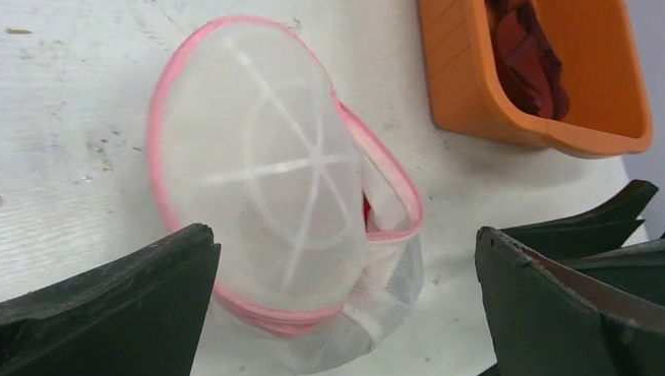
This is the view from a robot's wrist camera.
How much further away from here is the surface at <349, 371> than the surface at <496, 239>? 0.227m
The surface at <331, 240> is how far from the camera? 0.243m
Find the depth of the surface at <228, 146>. 0.224m
